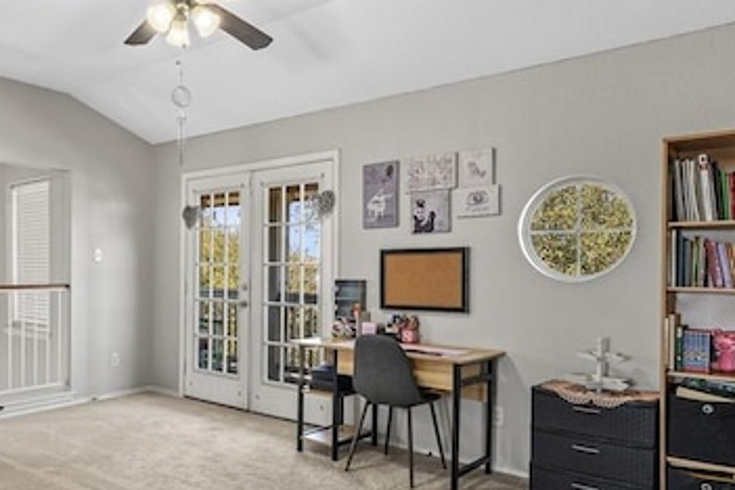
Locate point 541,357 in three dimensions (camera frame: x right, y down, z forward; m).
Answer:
(1.01, 0.68, 4.14)

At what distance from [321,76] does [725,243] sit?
269cm

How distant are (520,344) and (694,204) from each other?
4.06 feet

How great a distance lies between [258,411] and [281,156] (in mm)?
2176

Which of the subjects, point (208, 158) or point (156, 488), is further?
point (208, 158)

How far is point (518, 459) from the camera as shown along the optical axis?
416 centimetres

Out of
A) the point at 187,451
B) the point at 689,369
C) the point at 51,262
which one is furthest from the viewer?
the point at 51,262

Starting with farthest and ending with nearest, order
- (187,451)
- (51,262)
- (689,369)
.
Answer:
(51,262) → (187,451) → (689,369)

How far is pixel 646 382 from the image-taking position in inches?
149

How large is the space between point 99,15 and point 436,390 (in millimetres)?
3130

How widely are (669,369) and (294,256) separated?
285cm

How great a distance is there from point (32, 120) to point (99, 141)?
678 millimetres

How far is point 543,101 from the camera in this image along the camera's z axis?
13.8 ft

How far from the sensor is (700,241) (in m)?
3.52

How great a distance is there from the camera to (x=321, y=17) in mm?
4234

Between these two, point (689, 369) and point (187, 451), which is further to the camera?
point (187, 451)

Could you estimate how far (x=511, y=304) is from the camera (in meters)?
4.27

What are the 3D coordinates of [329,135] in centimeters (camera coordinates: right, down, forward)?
(-32, -84, 517)

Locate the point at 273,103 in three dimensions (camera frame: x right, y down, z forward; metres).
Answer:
(-0.78, -1.12, 5.28)

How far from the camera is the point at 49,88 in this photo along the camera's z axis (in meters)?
5.48

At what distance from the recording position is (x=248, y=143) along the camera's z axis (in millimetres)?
5671

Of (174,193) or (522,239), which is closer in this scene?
(522,239)

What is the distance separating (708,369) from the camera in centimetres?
345
